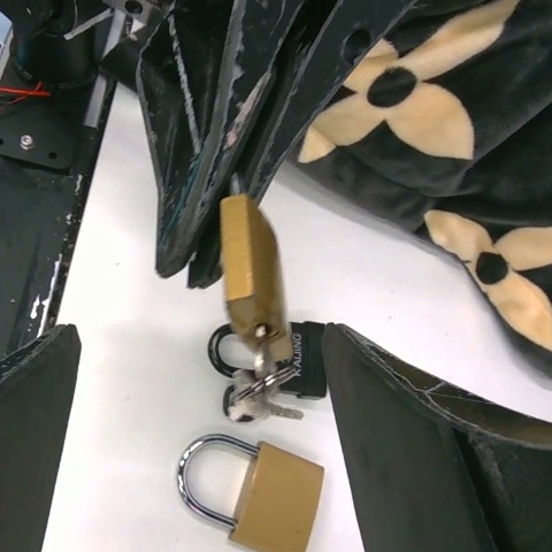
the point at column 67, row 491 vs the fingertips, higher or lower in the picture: lower
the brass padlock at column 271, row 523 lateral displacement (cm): right: 4.4
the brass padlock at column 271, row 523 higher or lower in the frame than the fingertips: lower
